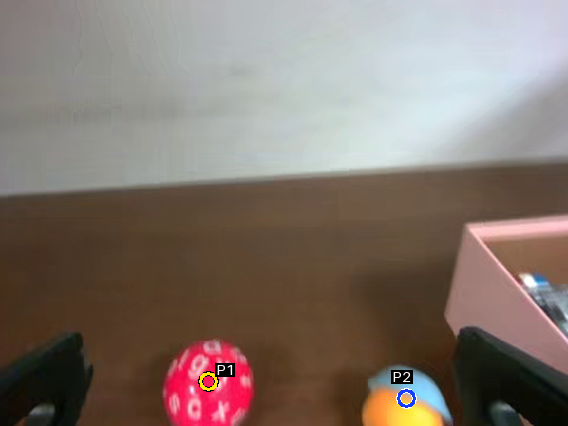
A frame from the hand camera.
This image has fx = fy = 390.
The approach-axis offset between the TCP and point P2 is 0.092 meters.
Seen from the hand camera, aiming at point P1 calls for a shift down.
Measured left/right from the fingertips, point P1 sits 0.041 meters left.
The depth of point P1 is 0.242 meters.
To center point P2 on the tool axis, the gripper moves 0.083 meters right and 0.135 meters down.
